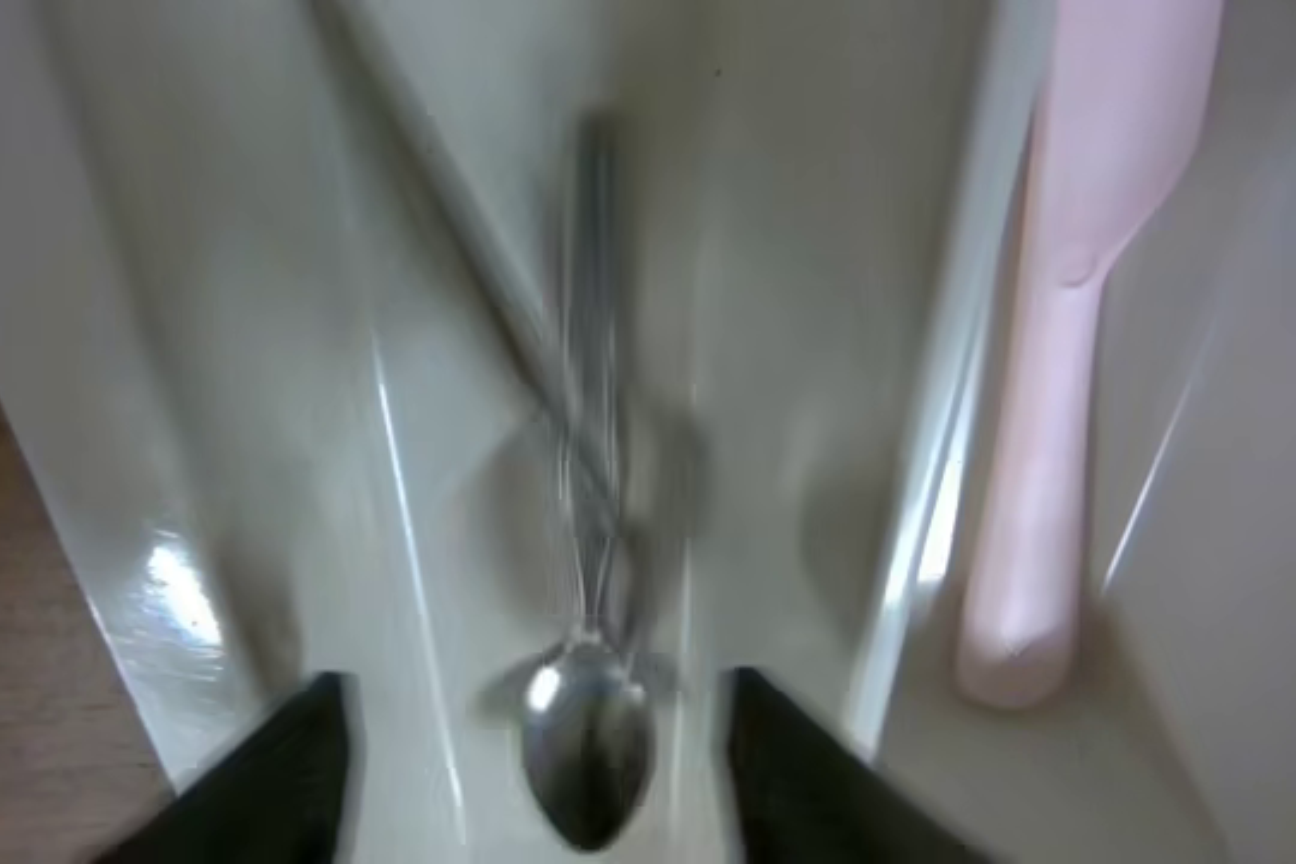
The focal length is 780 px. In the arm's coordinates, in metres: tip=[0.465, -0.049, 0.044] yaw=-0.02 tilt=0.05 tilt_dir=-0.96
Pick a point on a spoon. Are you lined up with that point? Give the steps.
Spoon: pixel (586, 723)
Where the gripper would land: (532, 500)
Error right in the image ≈ 0.010 m
Error up in the image ≈ -0.046 m
Image right, in the arm's axes = (cos(yaw), sin(yaw)) = (cos(-0.02), sin(-0.02)) = (1.000, -0.020)
Image up, in the arm's axes = (-sin(yaw), cos(yaw)) = (0.020, 1.000)
Move = error right * image right + error up * image up = 0.010 * (1.000, -0.020) + (-0.046) * (0.020, 1.000) = (0.009, -0.046) m
New position = tip + move = (0.465, -0.049) + (0.009, -0.046) = (0.474, -0.095) m
Distance to move = sqrt(0.009^2 + (-0.046)^2) = 0.047 m
Lined up (within 0.02 m)? 0.047 >= 0.02, so no
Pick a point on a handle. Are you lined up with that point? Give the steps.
Handle: pixel (1026, 577)
Where the gripper would land: (532, 500)
Error right in the image ≈ 0.093 m
Error up in the image ≈ -0.017 m
Image right, in the arm's axes = (cos(yaw), sin(yaw)) = (cos(-0.02), sin(-0.02)) = (1.000, -0.020)
Image up, in the arm's axes = (-sin(yaw), cos(yaw)) = (0.020, 1.000)
Move = error right * image right + error up * image up = 0.093 * (1.000, -0.020) + (-0.017) * (0.020, 1.000) = (0.093, -0.019) m
New position = tip + move = (0.465, -0.049) + (0.093, -0.019) = (0.558, -0.068) m
Distance to move = sqrt(0.093^2 + (-0.019)^2) = 0.095 m
Lined up (within 0.02 m)? 0.095 >= 0.02, so no
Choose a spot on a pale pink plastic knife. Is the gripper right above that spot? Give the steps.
Pale pink plastic knife: pixel (1126, 87)
Where the gripper would land: (532, 500)
Error right in the image ≈ 0.080 m
Error up in the image ≈ 0.068 m
Image right, in the arm's axes = (cos(yaw), sin(yaw)) = (cos(-0.02), sin(-0.02)) = (1.000, -0.020)
Image up, in the arm's axes = (-sin(yaw), cos(yaw)) = (0.020, 1.000)
Move = error right * image right + error up * image up = 0.080 * (1.000, -0.020) + 0.068 * (0.020, 1.000) = (0.081, 0.066) m
New position = tip + move = (0.465, -0.049) + (0.081, 0.066) = (0.546, 0.017) m
Distance to move = sqrt(0.081^2 + 0.066^2) = 0.104 m
Lined up (within 0.02 m)? 0.104 >= 0.02, so no
